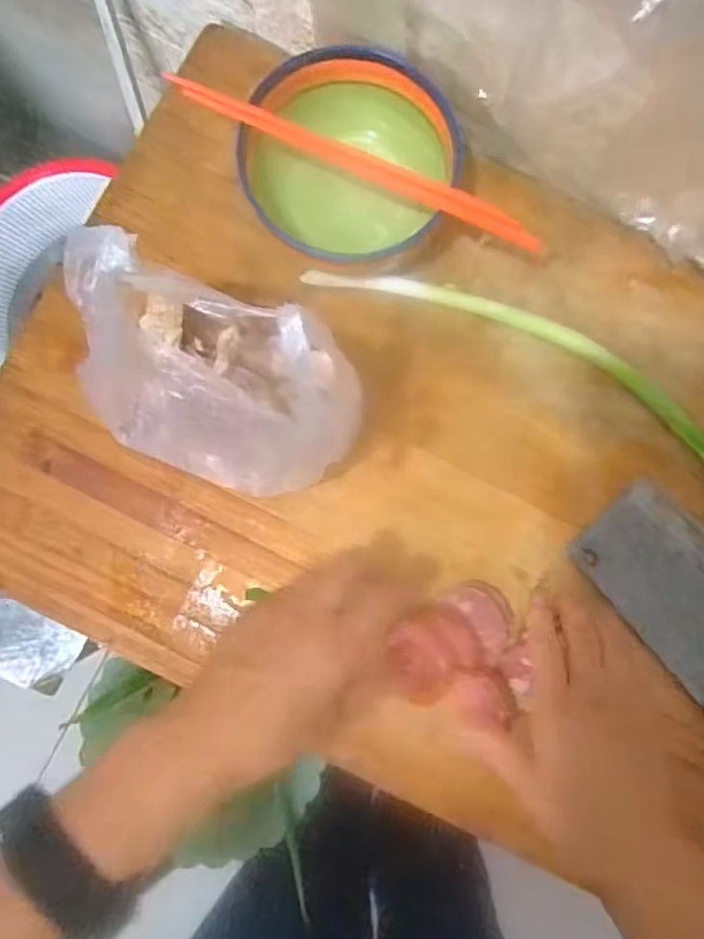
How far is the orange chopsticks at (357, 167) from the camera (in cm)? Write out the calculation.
Edges: (167, 81), (538, 240)
Physical span: about 25.1 cm
Span in pixels = sqrt((538 - 167)^2 + (240 - 81)^2) = 404 px
Focal length: about 640 px
Distance = focal length * physical span / span in pixels = 640 * 25.1 / 404 = 39.8 cm
